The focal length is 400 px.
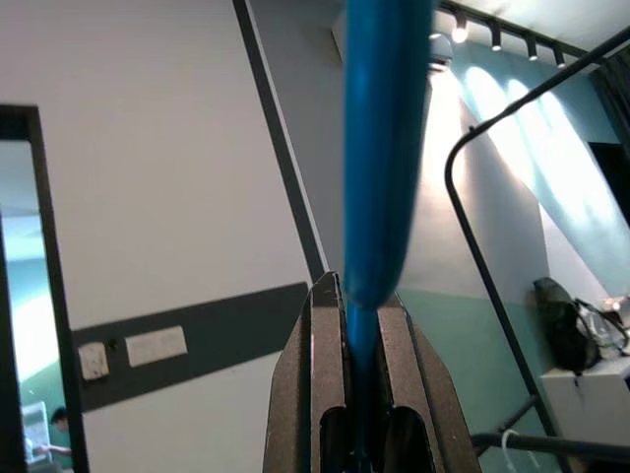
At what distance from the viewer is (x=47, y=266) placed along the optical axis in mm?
883

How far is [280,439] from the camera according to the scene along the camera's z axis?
0.063 m

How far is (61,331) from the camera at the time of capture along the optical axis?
898mm

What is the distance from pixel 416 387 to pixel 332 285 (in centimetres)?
3.0

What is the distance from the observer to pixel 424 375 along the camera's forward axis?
7.1cm

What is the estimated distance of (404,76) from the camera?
52 mm

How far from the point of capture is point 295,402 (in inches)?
2.64

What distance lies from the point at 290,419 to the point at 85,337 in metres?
1.035

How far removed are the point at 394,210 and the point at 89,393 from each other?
41.90 inches

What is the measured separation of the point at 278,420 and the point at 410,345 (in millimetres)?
28

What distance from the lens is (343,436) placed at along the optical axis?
67 mm

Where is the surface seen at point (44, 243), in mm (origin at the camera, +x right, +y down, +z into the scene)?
(-589, 38, 878)

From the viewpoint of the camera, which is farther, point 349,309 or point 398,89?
point 349,309

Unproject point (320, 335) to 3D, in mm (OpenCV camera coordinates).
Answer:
(2, 21, 76)

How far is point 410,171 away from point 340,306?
3.5cm

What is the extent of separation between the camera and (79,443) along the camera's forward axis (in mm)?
867

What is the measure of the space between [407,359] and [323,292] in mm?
24

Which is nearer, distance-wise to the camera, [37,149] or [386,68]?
[386,68]

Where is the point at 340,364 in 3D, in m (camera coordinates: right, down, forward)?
(0.005, 0.024, 0.071)

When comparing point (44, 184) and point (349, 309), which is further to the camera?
point (44, 184)

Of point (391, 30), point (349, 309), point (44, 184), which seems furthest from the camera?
point (44, 184)

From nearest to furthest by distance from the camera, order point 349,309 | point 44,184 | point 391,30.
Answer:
point 391,30 → point 349,309 → point 44,184

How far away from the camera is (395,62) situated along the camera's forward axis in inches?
2.04
